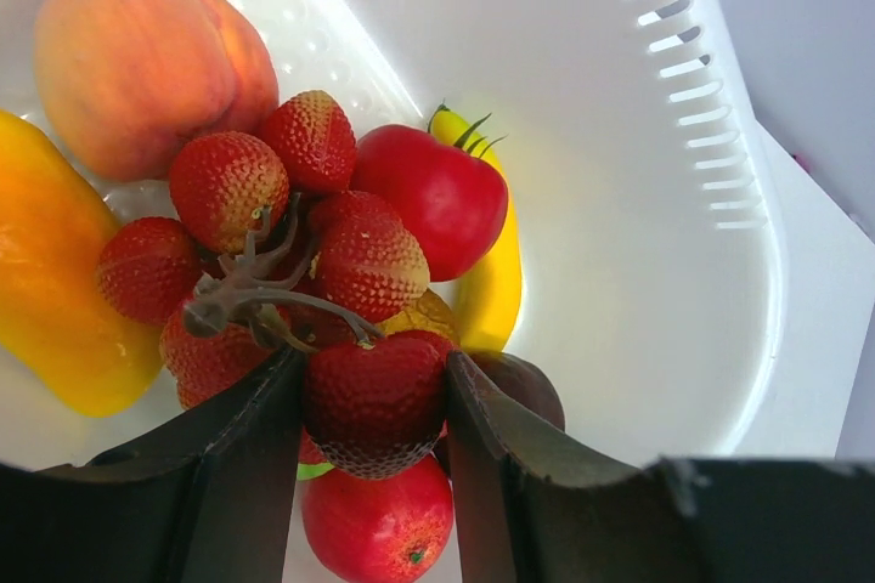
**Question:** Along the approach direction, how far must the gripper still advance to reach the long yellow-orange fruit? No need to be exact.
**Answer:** It's 0.04 m.

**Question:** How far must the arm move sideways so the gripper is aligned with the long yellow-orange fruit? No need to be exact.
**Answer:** 0.12 m to the left.

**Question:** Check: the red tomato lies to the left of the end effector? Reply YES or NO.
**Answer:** NO

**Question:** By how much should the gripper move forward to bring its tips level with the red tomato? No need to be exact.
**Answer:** The red tomato: 0.10 m.

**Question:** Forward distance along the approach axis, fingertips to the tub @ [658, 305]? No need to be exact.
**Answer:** 0.10 m along the approach axis.

